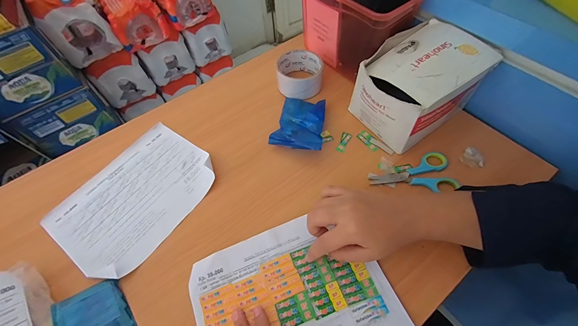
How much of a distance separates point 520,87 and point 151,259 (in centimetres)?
55.8

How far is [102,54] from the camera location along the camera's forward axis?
1.03 meters

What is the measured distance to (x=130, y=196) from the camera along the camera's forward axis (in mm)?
385

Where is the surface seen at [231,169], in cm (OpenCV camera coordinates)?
(-8.9, 0.9, 40.5)

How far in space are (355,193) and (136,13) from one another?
1.14 meters

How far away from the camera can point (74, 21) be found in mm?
918

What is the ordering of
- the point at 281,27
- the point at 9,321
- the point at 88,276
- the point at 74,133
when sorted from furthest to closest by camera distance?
the point at 281,27 > the point at 74,133 > the point at 88,276 > the point at 9,321

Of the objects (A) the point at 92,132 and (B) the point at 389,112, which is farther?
(A) the point at 92,132

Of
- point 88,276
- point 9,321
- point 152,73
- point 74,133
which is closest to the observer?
point 9,321

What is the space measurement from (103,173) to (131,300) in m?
0.20

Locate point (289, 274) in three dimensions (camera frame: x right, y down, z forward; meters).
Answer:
(0.001, 0.133, 0.315)

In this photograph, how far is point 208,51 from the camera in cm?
131.5

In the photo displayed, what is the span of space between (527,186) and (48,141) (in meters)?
1.40

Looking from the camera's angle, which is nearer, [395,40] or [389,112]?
[389,112]

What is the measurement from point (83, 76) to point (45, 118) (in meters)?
0.21

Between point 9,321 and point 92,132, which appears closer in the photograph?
point 9,321

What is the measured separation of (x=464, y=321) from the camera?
0.92 meters

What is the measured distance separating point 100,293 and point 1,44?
3.054ft

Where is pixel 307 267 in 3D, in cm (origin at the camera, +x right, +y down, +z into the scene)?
(2.3, 12.7, 31.8)

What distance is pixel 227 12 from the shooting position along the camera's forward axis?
158.6 cm

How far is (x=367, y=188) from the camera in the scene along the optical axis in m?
0.37

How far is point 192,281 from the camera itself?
1.027ft

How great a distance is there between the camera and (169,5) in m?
1.07
